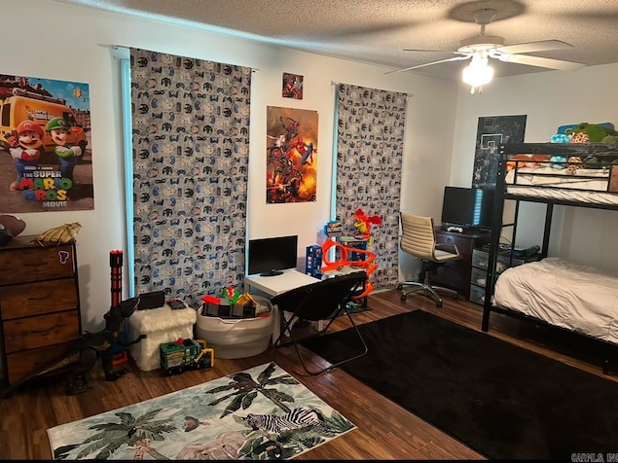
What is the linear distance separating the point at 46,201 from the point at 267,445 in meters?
2.23

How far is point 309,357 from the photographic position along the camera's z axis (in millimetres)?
3434

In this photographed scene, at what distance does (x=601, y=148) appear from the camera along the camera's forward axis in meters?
3.21

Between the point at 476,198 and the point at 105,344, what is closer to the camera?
the point at 105,344

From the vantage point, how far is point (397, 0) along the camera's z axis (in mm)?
2573

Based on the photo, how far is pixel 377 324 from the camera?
4.16 metres

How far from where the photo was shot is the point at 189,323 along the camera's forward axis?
10.6ft

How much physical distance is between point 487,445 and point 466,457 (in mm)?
181

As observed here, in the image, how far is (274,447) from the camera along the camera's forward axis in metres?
2.35

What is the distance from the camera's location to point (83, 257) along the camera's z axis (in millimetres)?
3236

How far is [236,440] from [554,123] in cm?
441

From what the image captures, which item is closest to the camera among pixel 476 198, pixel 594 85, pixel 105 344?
pixel 105 344

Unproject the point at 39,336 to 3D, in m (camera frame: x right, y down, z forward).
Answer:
(-1.76, 0.68, 2.77)

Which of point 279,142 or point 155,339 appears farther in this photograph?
point 279,142

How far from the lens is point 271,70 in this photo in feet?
12.8

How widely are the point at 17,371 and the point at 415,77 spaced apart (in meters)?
4.72

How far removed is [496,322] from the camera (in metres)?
4.37

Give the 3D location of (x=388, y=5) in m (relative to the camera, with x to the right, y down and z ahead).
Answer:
(0.50, -1.42, 2.67)

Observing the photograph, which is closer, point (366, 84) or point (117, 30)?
point (117, 30)

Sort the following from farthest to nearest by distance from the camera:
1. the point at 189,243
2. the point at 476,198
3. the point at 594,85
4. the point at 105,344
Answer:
the point at 476,198
the point at 594,85
the point at 189,243
the point at 105,344

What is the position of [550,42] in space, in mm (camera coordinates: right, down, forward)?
(1298, -1018, 2293)

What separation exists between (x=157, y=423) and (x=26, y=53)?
255 cm

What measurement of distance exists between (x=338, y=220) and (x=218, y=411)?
2426mm
